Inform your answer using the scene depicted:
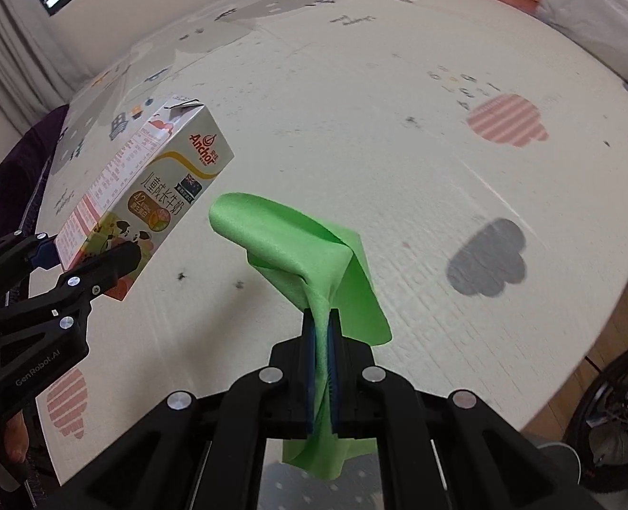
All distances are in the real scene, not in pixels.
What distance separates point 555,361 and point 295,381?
0.906 ft

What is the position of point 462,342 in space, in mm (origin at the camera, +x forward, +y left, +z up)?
(234, -134, -81)

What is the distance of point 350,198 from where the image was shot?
321 mm

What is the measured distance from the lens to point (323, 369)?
0.10 metres

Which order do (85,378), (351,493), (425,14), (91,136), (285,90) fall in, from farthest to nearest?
(91,136)
(425,14)
(285,90)
(85,378)
(351,493)

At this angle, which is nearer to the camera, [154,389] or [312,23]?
[154,389]

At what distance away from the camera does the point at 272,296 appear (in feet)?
0.96

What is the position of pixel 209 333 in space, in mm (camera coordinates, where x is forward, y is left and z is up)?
(288, 110, -83)

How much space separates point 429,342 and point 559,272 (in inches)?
6.68

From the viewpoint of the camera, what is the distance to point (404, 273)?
0.897ft

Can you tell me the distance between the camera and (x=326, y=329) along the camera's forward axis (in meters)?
0.11

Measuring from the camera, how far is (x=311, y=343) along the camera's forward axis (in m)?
0.10

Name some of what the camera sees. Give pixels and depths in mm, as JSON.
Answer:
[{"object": "bed mat", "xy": [414, 153], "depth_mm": 329}, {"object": "crumpled green wrapper", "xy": [282, 234], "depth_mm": 123}]

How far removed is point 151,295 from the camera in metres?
0.32

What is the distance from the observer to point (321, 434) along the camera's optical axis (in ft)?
0.33

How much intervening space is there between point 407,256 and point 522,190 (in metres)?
0.17

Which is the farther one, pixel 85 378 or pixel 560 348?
pixel 85 378

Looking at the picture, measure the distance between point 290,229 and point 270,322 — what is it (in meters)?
0.18
